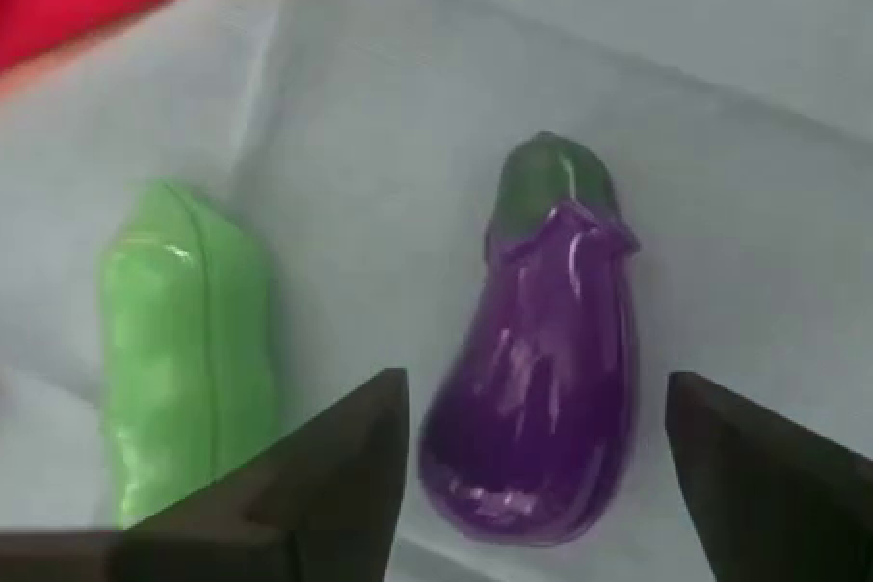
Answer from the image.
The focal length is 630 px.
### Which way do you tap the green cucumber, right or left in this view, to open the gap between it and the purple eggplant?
left

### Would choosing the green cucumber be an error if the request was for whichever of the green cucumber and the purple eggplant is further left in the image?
no

